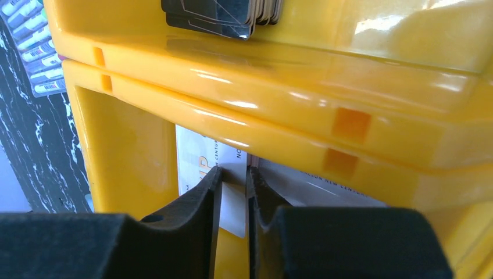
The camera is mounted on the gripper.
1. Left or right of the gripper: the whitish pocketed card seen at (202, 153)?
left
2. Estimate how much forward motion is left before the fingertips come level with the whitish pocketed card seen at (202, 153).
0.9cm
